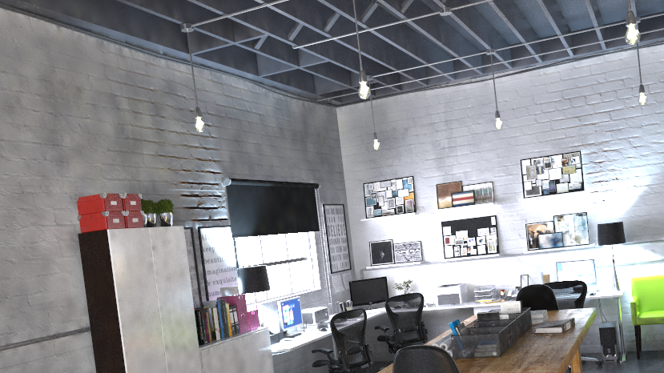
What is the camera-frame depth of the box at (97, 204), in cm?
520.7
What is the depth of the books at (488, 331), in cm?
496.7
